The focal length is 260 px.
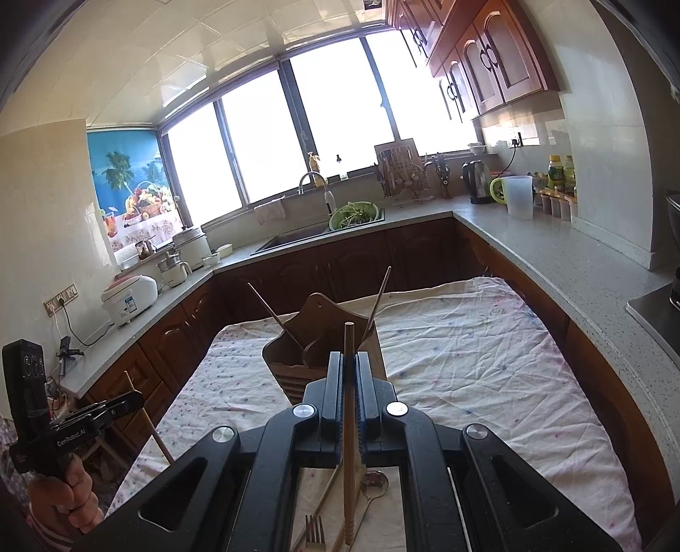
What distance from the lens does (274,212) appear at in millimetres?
1832

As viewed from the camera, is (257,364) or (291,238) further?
(291,238)

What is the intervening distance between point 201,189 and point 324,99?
4.406ft

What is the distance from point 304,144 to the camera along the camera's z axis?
5.781ft

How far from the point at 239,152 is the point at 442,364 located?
7.263 feet

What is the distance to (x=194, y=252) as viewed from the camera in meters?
1.645

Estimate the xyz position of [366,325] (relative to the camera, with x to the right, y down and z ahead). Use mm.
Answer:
(27, 44, 331)

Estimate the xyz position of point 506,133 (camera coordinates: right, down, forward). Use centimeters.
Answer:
(100.4, -98.7, 117.8)

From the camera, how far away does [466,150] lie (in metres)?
1.578

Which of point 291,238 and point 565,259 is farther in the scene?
point 291,238

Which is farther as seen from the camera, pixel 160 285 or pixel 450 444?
pixel 160 285

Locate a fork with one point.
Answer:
(313,536)

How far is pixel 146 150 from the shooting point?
1.583m

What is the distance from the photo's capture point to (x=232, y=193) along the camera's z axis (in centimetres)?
200.8

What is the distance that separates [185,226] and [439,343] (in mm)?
2433

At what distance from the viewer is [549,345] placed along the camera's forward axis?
1.118ft

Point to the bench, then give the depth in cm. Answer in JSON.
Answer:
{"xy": [488, 360], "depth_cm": 37.4}

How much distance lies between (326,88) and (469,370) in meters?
2.087

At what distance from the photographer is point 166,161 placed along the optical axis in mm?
1838
